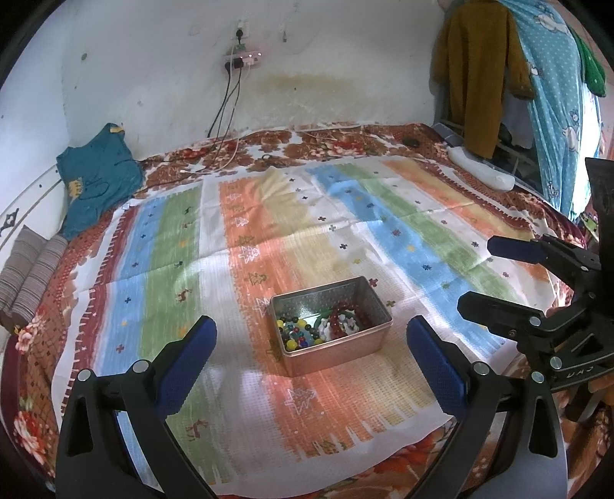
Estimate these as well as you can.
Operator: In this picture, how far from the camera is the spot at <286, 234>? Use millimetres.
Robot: 512 millimetres from the camera.
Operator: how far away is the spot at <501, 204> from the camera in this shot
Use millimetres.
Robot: Around 696 millimetres.
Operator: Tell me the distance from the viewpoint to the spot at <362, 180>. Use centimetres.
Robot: I'd estimate 75.1 centimetres.
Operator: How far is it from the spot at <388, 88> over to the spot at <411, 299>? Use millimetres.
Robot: They're about 1235 millimetres apart.
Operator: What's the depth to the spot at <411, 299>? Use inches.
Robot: The spot at <411, 299> sits about 14.3 inches away.
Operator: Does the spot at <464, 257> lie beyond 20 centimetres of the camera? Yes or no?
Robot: yes
